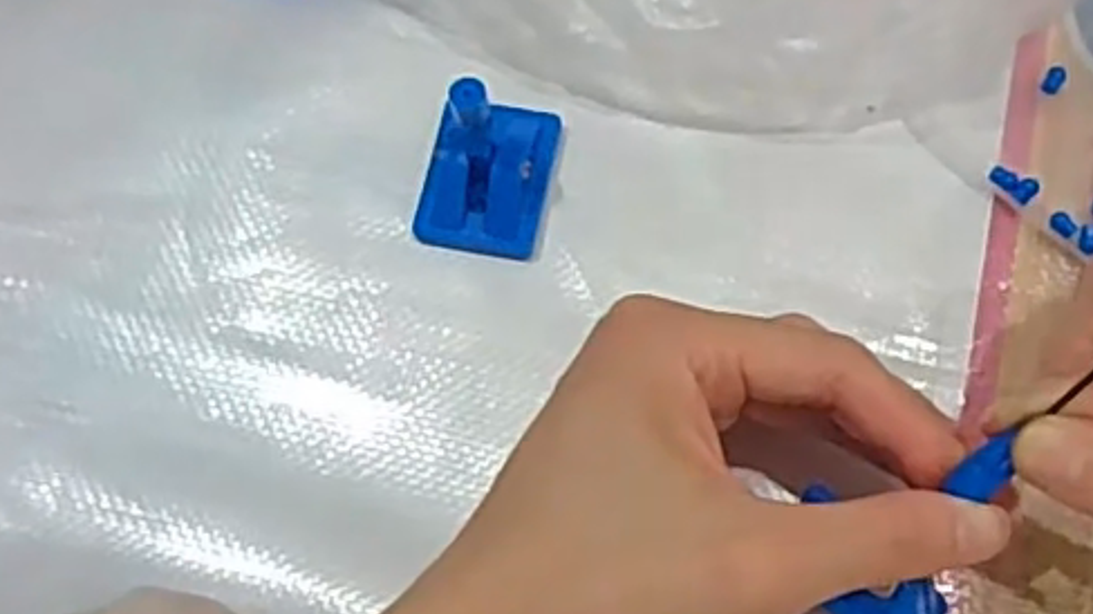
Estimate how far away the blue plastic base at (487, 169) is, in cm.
35.0
